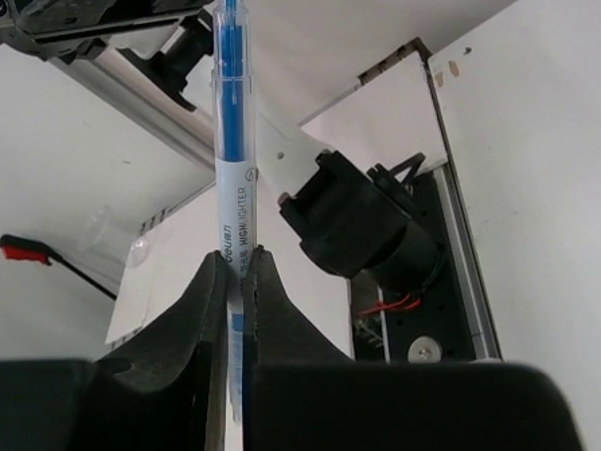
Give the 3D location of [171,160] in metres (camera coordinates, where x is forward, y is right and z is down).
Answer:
(0.852, -0.211, -0.107)

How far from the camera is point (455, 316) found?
43.4cm

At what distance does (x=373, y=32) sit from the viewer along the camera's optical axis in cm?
65.7

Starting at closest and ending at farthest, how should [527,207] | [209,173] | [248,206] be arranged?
[248,206] → [527,207] → [209,173]

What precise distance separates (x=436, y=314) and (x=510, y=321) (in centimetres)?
5.9

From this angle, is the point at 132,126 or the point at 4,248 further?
the point at 4,248

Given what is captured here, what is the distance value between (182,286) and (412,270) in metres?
0.42

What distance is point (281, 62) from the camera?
69.3 centimetres

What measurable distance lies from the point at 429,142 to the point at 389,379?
0.55m

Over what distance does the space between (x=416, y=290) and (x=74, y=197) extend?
0.69 meters

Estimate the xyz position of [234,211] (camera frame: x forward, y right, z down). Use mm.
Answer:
(130, -16, -4)

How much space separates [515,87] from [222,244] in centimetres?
46.4

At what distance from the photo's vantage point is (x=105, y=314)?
1.23 metres

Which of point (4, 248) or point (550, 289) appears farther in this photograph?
point (4, 248)

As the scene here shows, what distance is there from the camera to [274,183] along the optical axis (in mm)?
423

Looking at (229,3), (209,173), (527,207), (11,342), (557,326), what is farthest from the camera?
(11,342)

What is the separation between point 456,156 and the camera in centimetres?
52.7

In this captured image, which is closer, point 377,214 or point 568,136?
point 377,214

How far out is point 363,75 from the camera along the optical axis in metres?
0.71

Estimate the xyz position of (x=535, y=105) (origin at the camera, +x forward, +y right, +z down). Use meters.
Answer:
(0.490, 0.213, -0.110)

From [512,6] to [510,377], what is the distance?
2.082ft

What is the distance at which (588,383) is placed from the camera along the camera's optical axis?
0.35 m

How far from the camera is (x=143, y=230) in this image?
3.163ft
